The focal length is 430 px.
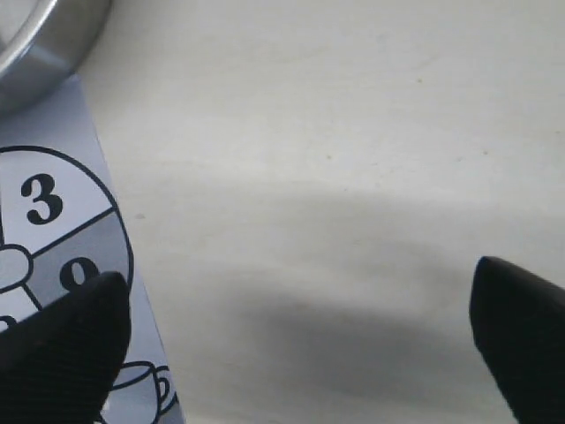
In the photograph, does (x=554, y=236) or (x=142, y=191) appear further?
(x=142, y=191)

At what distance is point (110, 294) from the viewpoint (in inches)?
4.32

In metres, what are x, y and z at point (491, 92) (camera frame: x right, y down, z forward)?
(0.083, -0.040, 0.173)

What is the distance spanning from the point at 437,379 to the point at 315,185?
90mm

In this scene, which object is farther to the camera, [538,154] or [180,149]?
[180,149]

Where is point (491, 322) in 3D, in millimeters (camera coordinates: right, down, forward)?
(53, 32, 110)

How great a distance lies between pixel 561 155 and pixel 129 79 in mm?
182

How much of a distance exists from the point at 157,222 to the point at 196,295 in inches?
1.43

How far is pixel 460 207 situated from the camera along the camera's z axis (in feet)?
0.566

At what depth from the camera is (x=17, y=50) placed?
0.507 feet

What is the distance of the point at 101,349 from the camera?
10.6 centimetres

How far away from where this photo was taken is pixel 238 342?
0.606 feet

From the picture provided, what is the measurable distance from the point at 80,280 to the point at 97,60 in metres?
0.100

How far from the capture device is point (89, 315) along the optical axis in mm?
100

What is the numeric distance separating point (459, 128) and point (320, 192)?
61 millimetres

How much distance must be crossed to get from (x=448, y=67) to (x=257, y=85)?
3.09 inches

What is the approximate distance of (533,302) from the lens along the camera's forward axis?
93 mm

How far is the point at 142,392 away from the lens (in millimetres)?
190

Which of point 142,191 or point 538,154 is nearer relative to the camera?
point 538,154

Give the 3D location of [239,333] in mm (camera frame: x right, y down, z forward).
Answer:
(-18, 59, 185)

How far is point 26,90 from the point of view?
177mm
